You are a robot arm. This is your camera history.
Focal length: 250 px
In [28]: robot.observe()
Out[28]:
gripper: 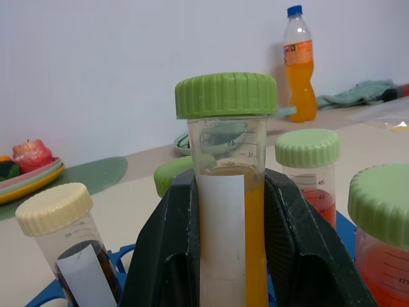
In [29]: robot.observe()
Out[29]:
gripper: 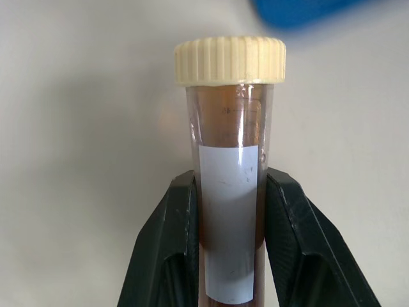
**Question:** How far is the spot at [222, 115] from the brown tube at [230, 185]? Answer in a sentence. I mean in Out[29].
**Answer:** As the crow flies, the spot at [222, 115] to the brown tube at [230, 185] is 0.8 inches.

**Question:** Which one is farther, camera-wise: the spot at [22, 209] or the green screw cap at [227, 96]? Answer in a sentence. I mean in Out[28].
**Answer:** As for the spot at [22, 209] and the green screw cap at [227, 96], the farther away is the spot at [22, 209].

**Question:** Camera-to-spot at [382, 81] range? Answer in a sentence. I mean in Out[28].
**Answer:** The distance between the camera and the spot at [382, 81] comes out to 26.3 inches.

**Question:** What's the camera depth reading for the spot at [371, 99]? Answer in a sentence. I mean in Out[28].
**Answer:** Relative to the camera, the spot at [371, 99] sits at a depth of 24.6 inches.

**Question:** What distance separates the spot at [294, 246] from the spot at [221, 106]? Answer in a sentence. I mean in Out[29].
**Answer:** Taking depth into account, the spot at [294, 246] and the spot at [221, 106] are 1.6 inches apart.

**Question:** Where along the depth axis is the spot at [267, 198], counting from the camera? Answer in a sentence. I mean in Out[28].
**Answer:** The distance between the camera and the spot at [267, 198] comes out to 3.1 inches.

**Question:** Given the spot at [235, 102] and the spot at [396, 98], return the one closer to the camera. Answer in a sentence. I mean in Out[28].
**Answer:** For the spot at [235, 102] versus the spot at [396, 98], closer to the camera is the spot at [235, 102].

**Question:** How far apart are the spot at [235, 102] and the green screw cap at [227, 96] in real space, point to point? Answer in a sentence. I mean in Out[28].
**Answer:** The segment joining the spot at [235, 102] and the green screw cap at [227, 96] has a length of 0.1 inches.

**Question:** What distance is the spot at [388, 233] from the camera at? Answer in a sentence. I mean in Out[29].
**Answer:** The z-distance from the camera to the spot at [388, 233] is 4.7 inches.

